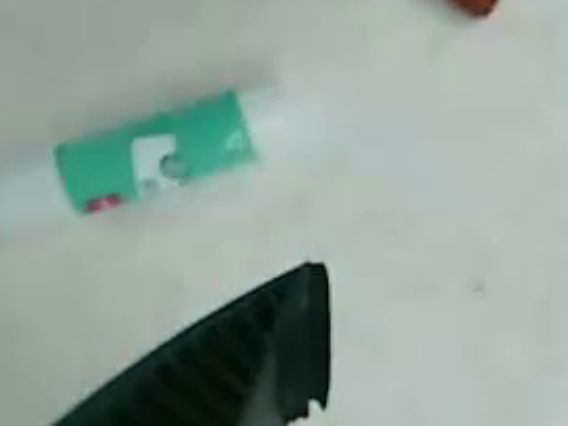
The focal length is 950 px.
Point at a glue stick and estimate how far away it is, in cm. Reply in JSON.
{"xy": [145, 157], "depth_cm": 24.4}
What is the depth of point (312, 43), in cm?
26.5
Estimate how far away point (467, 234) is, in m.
0.258
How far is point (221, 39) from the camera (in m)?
0.264
